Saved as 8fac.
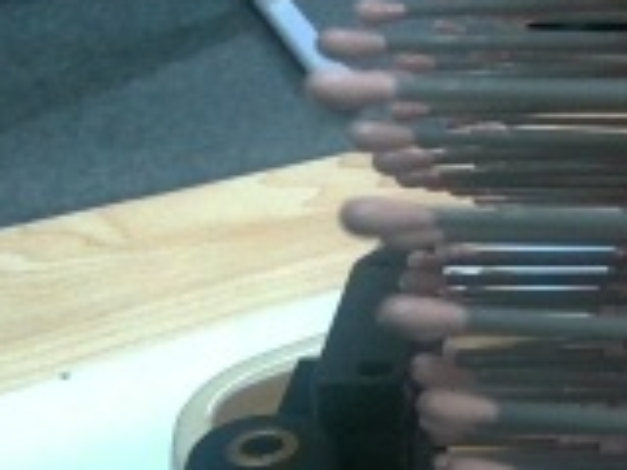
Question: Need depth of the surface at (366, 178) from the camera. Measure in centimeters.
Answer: 40.9

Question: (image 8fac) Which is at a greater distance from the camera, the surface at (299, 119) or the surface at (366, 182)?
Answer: surface at (299, 119)

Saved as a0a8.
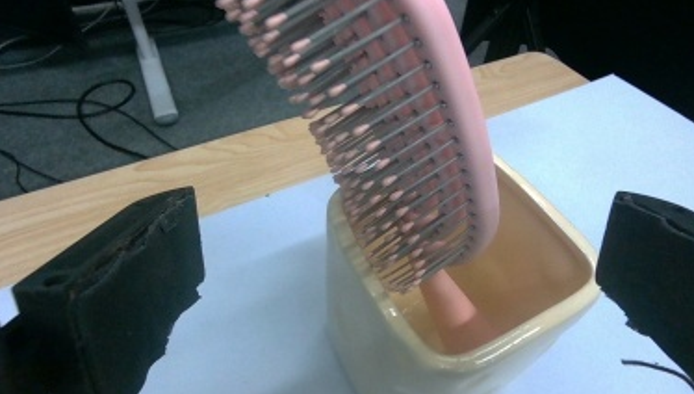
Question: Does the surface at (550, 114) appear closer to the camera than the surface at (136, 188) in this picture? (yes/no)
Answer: No

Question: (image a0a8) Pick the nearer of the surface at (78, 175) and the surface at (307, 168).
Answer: surface at (307, 168)

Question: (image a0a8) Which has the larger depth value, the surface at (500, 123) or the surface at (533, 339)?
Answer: surface at (500, 123)

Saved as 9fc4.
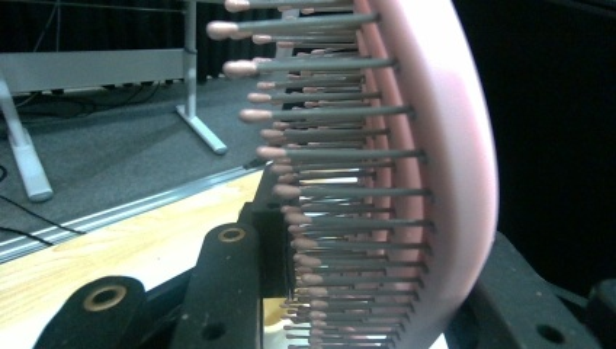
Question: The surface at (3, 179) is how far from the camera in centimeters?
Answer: 117.5

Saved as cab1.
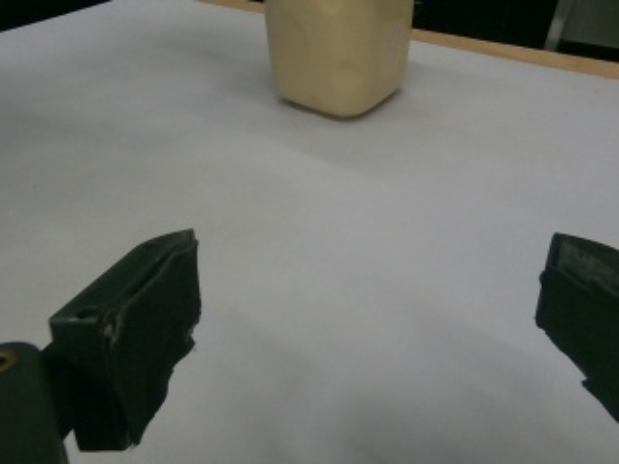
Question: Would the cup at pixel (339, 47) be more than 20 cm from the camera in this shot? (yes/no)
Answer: Yes

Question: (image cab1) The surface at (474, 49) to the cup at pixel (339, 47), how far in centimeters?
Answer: 25.1

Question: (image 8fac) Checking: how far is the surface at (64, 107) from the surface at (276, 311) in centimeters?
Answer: 121.1

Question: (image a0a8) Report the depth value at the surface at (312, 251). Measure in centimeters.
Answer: 26.8

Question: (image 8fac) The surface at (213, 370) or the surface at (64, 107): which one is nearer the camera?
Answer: surface at (213, 370)

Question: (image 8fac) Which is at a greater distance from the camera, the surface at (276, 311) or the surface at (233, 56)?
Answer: surface at (233, 56)

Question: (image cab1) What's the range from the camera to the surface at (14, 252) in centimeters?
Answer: 21.6

